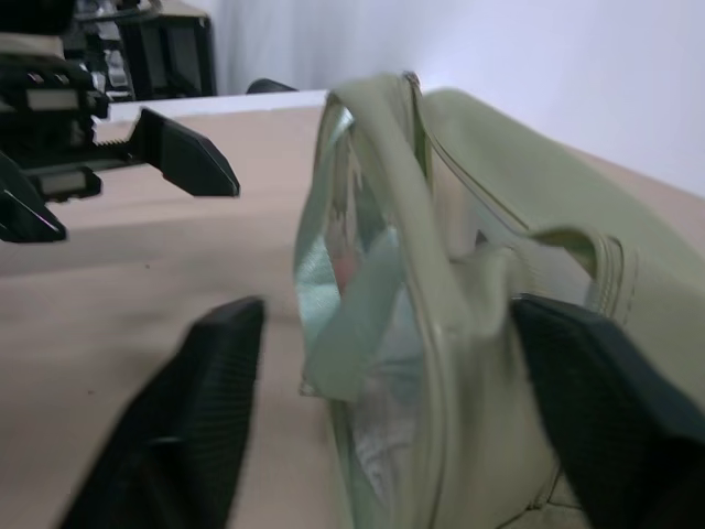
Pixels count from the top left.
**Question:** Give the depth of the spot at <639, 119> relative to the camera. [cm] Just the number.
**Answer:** 58.9

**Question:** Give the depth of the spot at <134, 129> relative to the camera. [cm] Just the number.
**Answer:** 22.2

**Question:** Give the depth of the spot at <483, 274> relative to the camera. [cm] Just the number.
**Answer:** 10.3

